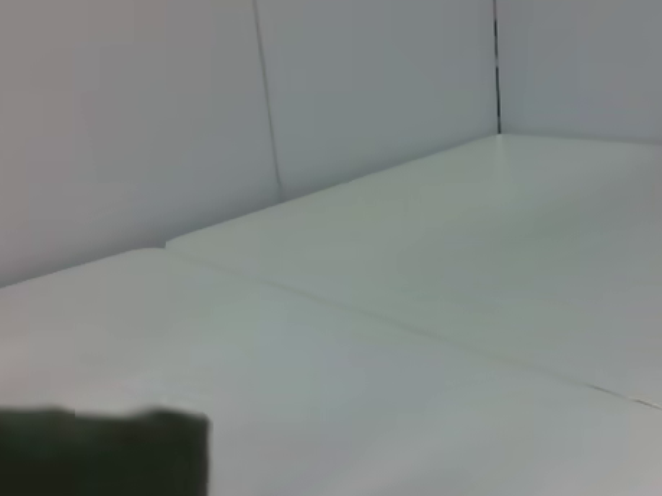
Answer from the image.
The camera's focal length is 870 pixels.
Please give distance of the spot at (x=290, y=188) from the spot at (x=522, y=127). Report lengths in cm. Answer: Approx. 37.9 cm.
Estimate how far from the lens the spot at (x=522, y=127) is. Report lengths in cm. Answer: Approx. 125.9 cm.
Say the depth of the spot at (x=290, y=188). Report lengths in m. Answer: Approx. 1.097 m.
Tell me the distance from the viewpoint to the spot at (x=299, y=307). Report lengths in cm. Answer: Approx. 72.8 cm.
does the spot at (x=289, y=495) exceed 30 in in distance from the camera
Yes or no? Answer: No.
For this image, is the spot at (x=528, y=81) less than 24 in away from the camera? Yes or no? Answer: No.
